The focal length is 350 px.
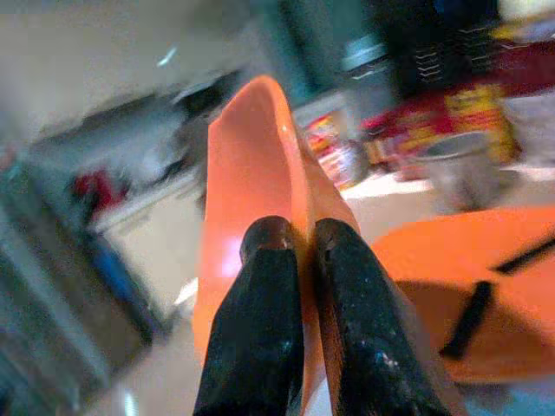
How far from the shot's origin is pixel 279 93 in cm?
13.2

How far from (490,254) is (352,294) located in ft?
0.970

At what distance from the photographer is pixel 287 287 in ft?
0.211

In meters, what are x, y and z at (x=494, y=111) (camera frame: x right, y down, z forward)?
(0.282, -0.121, 0.453)

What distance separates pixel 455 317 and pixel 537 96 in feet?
0.974

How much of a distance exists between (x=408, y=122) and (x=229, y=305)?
54.6cm

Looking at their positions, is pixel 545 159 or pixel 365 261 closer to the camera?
pixel 365 261

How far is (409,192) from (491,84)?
182mm

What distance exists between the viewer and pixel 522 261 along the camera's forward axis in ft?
0.914

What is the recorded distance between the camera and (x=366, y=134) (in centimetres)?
67.5

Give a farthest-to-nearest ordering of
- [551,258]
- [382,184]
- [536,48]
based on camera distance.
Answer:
[382,184] > [536,48] > [551,258]

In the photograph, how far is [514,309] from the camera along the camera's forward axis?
0.244 m

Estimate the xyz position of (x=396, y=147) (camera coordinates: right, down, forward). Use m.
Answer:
(0.198, -0.094, 0.580)

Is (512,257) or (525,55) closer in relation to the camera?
(512,257)

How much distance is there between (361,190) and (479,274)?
379 millimetres

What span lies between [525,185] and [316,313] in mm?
433

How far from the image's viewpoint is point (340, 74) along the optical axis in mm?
709

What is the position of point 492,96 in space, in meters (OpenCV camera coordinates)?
(0.275, -0.138, 0.447)

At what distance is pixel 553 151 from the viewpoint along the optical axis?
41.1 centimetres

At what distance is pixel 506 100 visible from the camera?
0.428 meters

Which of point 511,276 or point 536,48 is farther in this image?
point 536,48

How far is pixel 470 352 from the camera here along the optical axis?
9.12 inches

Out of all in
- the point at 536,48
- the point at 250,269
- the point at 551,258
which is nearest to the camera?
the point at 250,269
